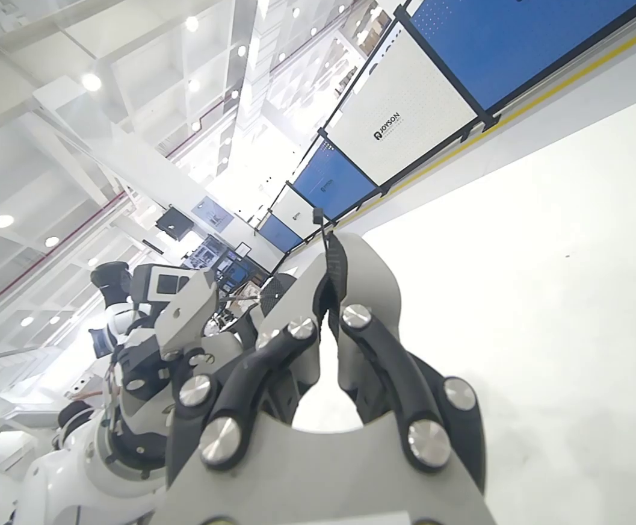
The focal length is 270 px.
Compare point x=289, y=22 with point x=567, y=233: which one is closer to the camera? point x=567, y=233
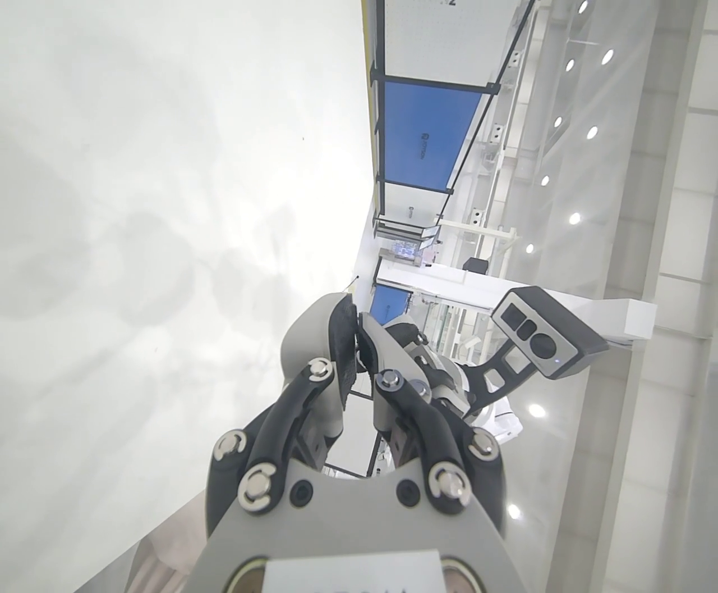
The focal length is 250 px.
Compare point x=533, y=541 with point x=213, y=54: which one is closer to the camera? point x=213, y=54
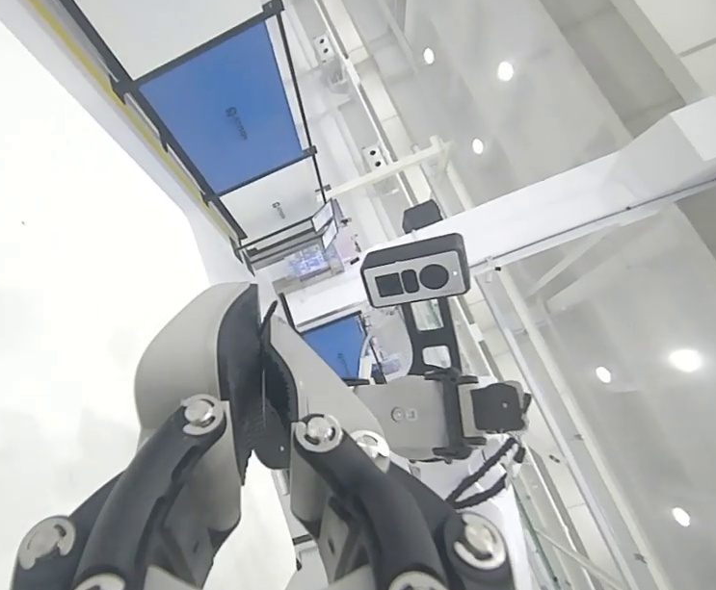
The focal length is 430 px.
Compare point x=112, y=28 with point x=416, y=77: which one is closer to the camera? point x=112, y=28
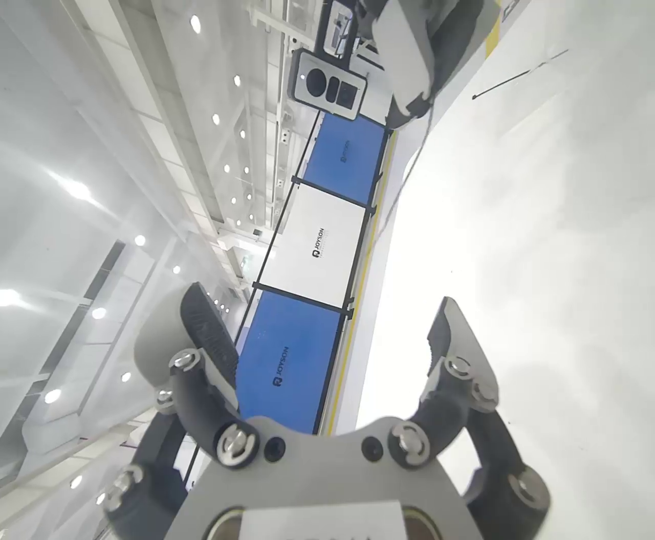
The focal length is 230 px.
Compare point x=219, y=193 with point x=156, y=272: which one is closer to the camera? point x=156, y=272
